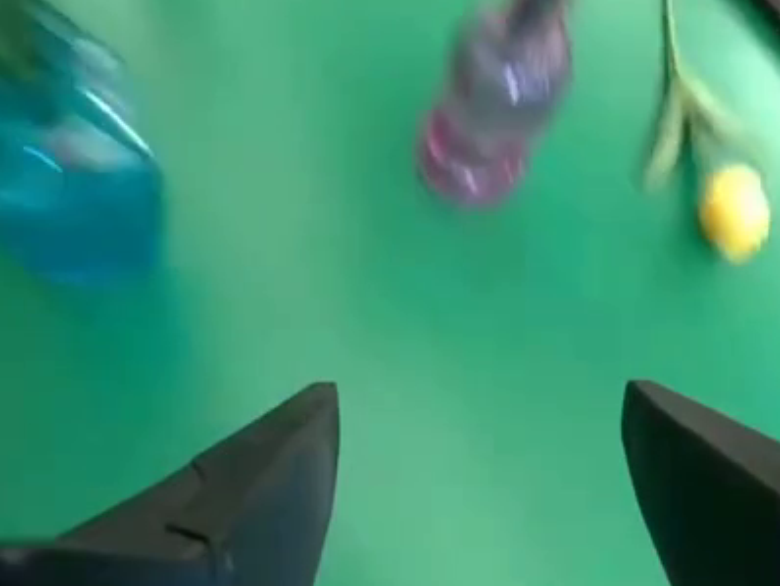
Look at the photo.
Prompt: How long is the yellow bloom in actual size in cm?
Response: Roughly 6 cm

